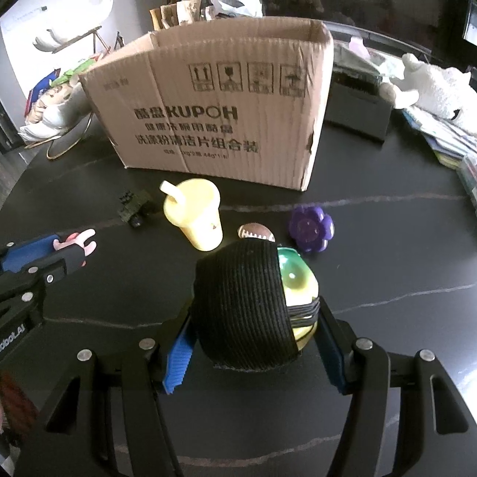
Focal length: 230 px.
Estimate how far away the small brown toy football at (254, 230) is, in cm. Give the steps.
Physical span: about 2.9 cm
Opposite edges: (238, 229), (272, 233)
Span in pixels = sqrt((272 - 238)^2 + (233 - 229)^2) = 34 px
Distance from the camera = focal length * physical span / span in pixels = 230 * 2.9 / 34 = 19.6 cm
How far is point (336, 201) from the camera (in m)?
0.222
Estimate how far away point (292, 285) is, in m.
0.087
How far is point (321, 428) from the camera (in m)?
0.125
